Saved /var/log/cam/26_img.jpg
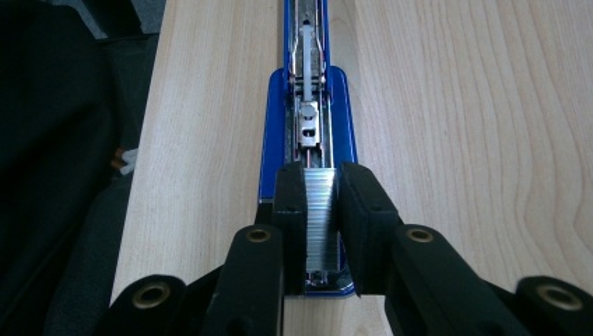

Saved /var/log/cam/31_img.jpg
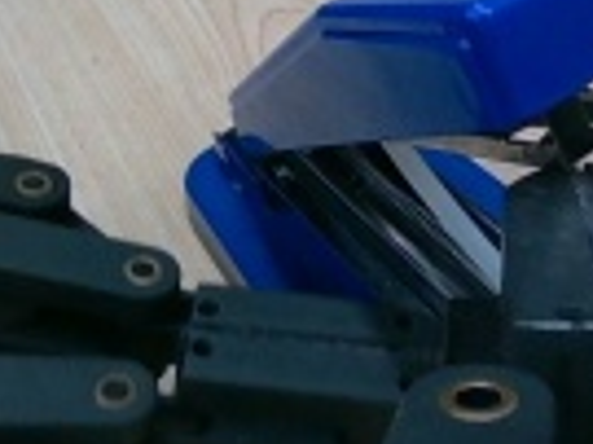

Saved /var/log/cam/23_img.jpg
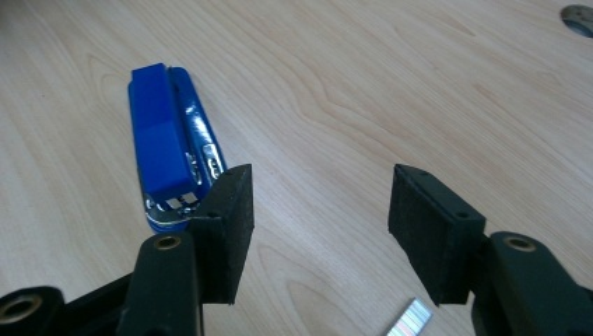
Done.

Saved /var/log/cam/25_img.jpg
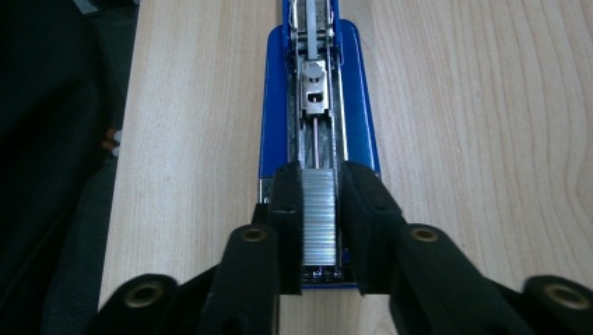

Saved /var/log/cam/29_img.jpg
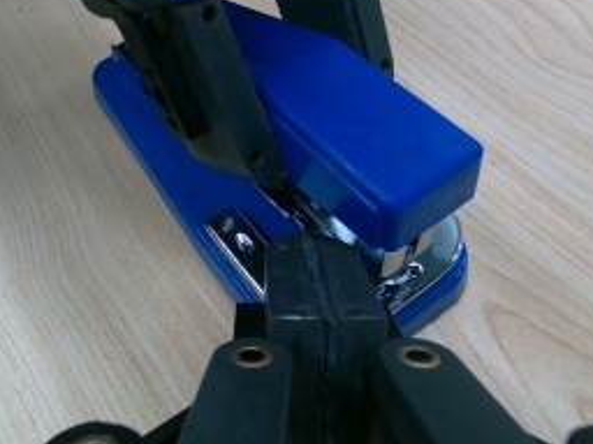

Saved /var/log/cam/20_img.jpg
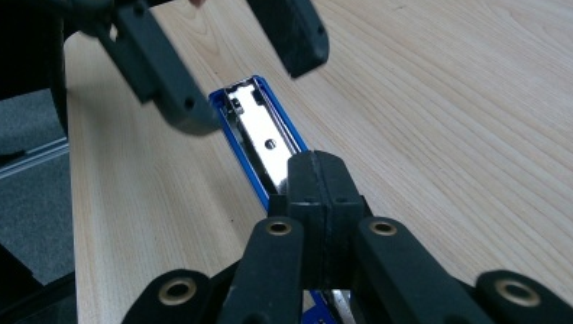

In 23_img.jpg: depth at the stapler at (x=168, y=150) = 0.167 m
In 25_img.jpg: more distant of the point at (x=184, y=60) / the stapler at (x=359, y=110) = the point at (x=184, y=60)
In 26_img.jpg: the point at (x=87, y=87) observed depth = 0.258 m
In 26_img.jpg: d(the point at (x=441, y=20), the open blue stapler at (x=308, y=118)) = 0.132 m
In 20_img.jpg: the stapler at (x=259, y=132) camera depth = 0.121 m
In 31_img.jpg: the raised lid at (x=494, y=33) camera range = 0.073 m
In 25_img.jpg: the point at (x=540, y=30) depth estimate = 0.158 m
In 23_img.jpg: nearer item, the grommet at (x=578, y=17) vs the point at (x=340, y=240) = the point at (x=340, y=240)
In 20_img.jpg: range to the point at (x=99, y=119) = 0.232 m
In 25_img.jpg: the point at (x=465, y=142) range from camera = 0.148 m
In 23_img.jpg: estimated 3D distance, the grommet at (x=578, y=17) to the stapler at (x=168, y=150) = 0.396 m
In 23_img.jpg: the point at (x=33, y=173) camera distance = 0.213 m
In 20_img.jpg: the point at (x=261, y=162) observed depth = 0.120 m
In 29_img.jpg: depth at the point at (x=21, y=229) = 0.144 m
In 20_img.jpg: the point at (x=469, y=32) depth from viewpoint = 0.252 m
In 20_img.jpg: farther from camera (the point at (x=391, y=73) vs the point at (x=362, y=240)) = the point at (x=391, y=73)
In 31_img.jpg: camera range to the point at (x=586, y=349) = 0.074 m
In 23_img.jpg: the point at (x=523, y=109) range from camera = 0.245 m
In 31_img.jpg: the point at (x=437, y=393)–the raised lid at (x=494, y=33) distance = 0.028 m
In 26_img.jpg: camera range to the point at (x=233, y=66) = 0.207 m
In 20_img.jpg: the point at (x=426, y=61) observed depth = 0.234 m
